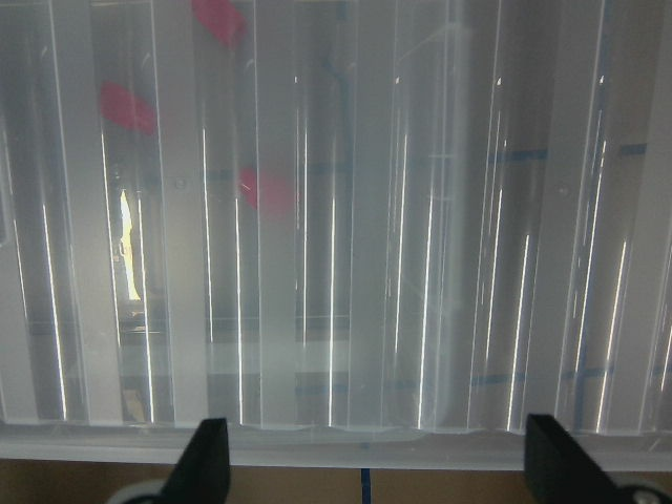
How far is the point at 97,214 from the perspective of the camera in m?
0.312

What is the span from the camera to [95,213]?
1.023 feet

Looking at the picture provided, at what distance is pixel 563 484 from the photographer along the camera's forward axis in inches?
4.76

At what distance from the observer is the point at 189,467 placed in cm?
11.6

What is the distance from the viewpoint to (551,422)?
0.450ft

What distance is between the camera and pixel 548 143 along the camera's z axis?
311mm

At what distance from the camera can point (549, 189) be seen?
12.44 inches

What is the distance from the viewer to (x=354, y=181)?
315 mm

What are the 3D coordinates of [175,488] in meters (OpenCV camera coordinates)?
(-0.038, 0.054, 0.109)

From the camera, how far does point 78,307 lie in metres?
0.320

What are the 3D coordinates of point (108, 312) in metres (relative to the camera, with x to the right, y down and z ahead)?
(-0.154, 0.042, 0.320)
